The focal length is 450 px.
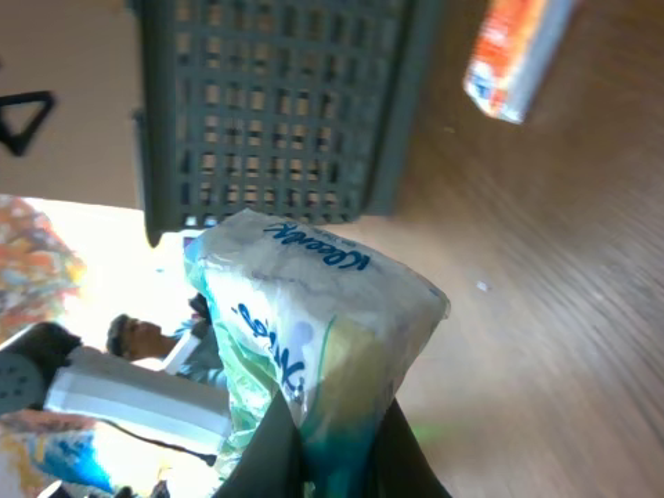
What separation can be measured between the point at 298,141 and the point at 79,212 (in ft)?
8.31

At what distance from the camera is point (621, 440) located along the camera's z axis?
0.654 feet

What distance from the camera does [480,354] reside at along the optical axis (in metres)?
0.32

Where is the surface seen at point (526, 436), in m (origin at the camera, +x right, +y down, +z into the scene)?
(0.114, 0.110, 0.262)

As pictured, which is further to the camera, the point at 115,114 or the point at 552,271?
the point at 115,114

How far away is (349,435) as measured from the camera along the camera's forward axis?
0.07 m

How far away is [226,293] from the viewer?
9.9 cm

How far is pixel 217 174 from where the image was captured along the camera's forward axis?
1.560 ft

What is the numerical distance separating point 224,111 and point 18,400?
13.92 inches

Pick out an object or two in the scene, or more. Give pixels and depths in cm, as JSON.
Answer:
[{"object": "packet", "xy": [302, 325], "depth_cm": 7.8}]

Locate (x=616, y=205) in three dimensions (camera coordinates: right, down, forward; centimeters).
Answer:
(13.3, -2.1, 21.1)

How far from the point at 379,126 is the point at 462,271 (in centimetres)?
20.7

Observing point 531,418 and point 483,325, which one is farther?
point 483,325

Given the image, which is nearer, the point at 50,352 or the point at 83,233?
the point at 50,352

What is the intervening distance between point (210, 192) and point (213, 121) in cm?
7.9

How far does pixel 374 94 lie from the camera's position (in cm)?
46.6

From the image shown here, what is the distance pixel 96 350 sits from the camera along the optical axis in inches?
19.11

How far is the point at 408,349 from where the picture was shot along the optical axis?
0.08 metres
